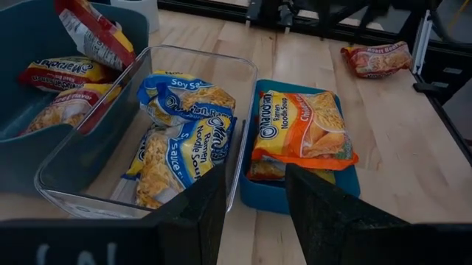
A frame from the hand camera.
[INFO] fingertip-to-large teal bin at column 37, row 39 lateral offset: 31.2 cm to the left
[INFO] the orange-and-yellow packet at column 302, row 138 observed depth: 27.8 cm
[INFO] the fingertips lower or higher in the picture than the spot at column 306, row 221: higher
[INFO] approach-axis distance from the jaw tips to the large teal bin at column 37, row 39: 28.5 cm
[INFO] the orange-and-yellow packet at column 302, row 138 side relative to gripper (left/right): right
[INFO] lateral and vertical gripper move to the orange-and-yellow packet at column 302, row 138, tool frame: 6.5 cm to the right, then 4.4 cm down
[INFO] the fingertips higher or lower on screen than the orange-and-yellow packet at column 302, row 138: lower
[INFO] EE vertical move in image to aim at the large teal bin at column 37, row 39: up
